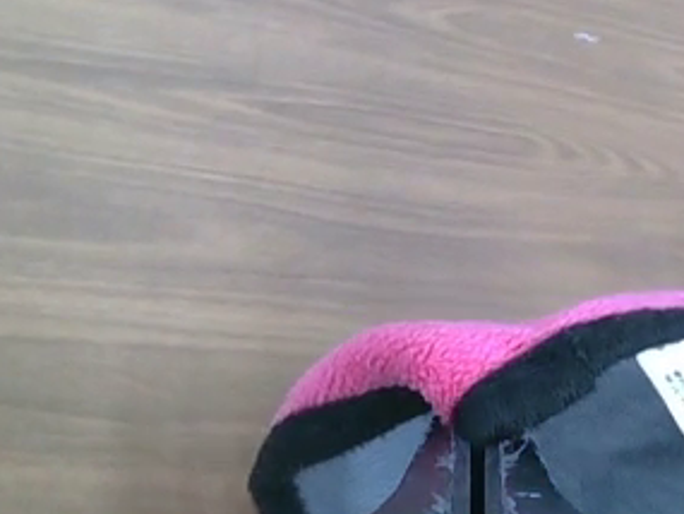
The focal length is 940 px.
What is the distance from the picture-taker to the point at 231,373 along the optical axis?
0.388 metres

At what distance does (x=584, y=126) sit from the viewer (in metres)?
0.510

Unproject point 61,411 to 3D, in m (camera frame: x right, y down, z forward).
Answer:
(-0.103, 0.058, 0.363)

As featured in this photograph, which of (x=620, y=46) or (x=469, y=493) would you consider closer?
(x=469, y=493)

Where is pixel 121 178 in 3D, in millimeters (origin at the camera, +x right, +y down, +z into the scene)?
(-91, -33, 414)

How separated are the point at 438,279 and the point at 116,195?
0.144m

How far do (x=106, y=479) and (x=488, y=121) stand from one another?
0.261 m

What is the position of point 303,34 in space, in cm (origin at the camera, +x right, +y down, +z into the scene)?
(-1.8, -11.0, 47.9)

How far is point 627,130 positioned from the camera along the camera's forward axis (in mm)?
519

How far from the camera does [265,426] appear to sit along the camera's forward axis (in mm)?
382

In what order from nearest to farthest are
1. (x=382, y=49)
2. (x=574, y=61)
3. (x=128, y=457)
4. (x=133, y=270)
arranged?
(x=128, y=457)
(x=133, y=270)
(x=382, y=49)
(x=574, y=61)

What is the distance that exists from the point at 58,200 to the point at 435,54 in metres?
0.209

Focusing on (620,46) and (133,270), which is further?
(620,46)

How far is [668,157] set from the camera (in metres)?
0.519

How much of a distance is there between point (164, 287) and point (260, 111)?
4.03 inches

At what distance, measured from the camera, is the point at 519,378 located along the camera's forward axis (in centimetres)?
12.5

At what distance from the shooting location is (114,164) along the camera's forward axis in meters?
0.416

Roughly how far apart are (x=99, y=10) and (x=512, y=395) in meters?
0.373

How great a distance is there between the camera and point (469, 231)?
1.491 ft

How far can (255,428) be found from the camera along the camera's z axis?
38.0cm

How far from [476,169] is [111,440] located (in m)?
0.221

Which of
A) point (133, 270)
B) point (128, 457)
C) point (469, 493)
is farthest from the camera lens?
point (133, 270)

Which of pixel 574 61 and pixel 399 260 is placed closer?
pixel 399 260
